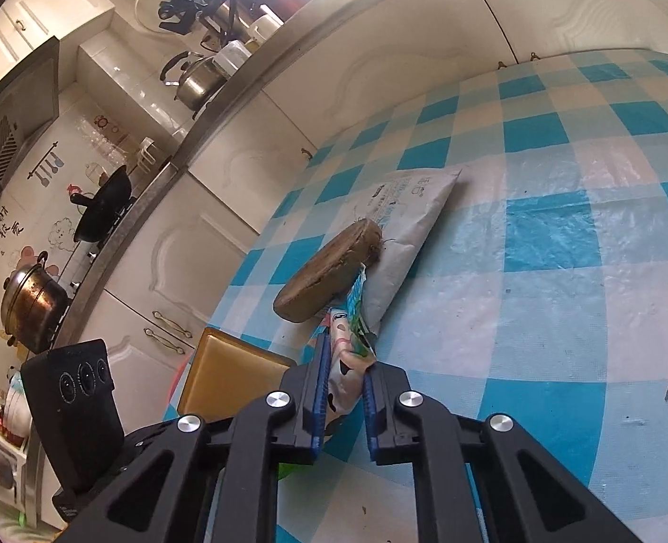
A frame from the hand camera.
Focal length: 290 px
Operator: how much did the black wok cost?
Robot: i can't tell its price from a photo.
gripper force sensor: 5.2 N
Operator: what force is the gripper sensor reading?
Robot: it's reading 5.2 N.
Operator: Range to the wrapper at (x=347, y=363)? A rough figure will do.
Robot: 102 millimetres
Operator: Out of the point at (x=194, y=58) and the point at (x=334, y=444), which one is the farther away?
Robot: the point at (x=194, y=58)
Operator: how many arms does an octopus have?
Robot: eight arms
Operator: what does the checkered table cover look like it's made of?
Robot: it looks like shiny plastic or vinyl.
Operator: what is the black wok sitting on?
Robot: the stove on the counter
